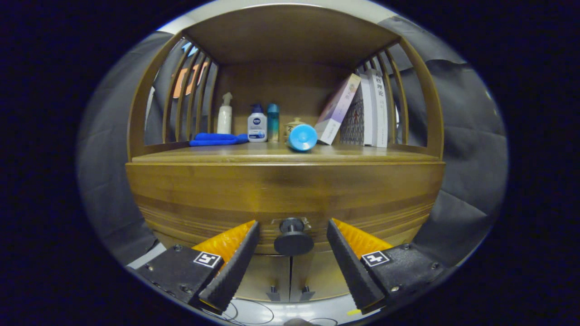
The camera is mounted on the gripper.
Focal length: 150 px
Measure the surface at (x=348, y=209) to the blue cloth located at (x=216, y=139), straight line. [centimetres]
Between the surface at (x=348, y=209) and the blue cloth located at (x=216, y=139), the distance is 36.6 centimetres.
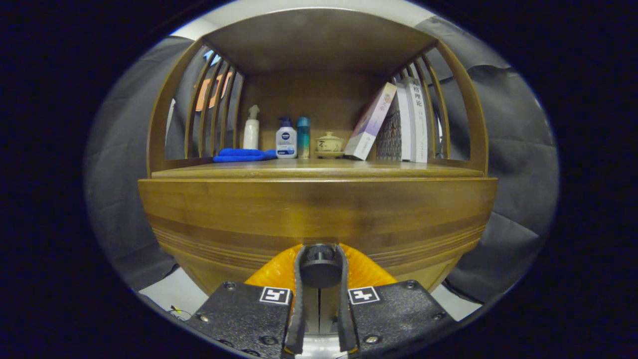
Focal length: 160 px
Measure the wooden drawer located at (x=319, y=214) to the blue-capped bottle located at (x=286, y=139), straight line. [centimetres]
Between the wooden drawer located at (x=319, y=214) and the blue-capped bottle located at (x=286, y=139), the distance is 35.3 centimetres.
